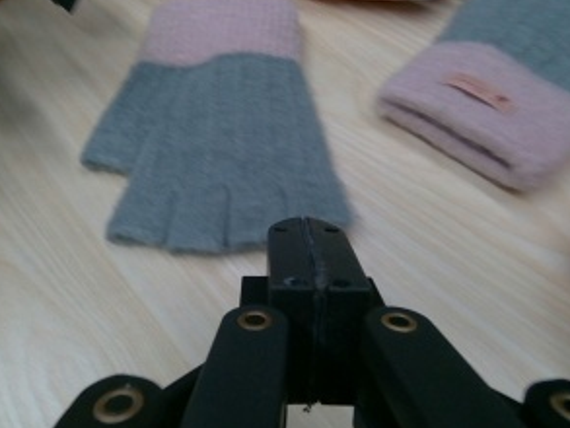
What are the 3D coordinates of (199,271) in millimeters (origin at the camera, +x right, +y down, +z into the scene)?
(-33, 22, 159)

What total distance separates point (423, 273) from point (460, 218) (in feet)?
0.10

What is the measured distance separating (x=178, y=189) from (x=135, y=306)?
0.05 meters

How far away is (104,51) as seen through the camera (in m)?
0.24

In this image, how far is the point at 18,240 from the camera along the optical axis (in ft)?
0.55

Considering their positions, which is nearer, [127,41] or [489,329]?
[489,329]

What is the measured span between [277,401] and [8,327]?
5.45 inches

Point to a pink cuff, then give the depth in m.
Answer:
[224,30], 0.242 m

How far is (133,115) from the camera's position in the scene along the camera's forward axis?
195 millimetres

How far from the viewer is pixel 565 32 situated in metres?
0.23

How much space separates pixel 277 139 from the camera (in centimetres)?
19.0

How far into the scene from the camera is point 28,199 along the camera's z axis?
0.585ft

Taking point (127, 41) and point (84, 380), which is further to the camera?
point (127, 41)

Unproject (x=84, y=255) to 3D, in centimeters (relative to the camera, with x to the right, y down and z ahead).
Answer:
(-8.0, 1.7, 16.3)

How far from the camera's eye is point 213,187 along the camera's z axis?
16.9 centimetres

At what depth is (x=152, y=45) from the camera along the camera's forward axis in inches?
9.29

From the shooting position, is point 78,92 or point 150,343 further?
point 78,92

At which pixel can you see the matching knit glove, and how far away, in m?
[518,94], 0.186 m

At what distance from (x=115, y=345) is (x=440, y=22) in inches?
9.31
